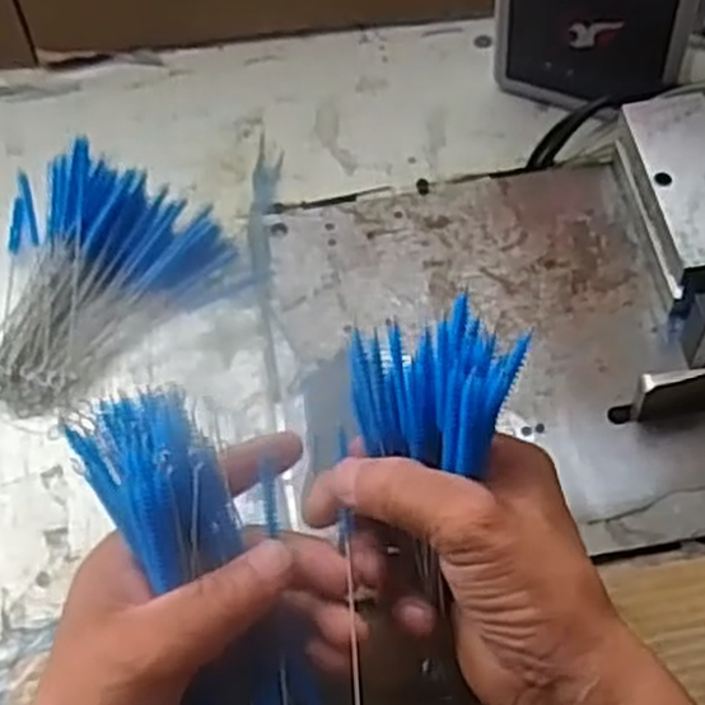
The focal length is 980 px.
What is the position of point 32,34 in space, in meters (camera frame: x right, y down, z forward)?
(-0.194, -0.192, 0.640)

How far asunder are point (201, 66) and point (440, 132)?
159mm

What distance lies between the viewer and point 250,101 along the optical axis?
618 mm

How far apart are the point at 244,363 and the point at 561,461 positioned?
0.562 ft

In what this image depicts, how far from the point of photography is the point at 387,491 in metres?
0.343

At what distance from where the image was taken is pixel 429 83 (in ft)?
2.015

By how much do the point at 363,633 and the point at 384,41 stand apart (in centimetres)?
41.1

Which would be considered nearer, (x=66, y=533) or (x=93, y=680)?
(x=93, y=680)

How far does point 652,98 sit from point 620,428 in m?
0.185

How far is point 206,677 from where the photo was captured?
0.363 m

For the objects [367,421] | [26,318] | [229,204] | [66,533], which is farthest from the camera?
[229,204]

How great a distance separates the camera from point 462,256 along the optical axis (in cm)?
52.2

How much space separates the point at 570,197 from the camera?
1.775 ft

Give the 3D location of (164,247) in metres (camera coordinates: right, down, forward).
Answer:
(-0.099, -0.055, 0.542)

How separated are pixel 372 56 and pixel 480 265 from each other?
187 millimetres

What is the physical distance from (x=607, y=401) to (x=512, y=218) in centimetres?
12.3

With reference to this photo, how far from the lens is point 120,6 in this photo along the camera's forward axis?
0.646m

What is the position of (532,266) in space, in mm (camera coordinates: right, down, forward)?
(96, -44, 515)

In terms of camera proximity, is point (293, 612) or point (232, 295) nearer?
point (293, 612)

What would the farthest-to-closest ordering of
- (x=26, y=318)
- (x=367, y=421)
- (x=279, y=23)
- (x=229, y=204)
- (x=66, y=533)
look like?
(x=279, y=23) > (x=229, y=204) > (x=26, y=318) > (x=66, y=533) > (x=367, y=421)

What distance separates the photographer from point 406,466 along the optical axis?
13.62 inches

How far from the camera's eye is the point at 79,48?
0.648 meters

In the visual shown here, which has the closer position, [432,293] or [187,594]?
[187,594]
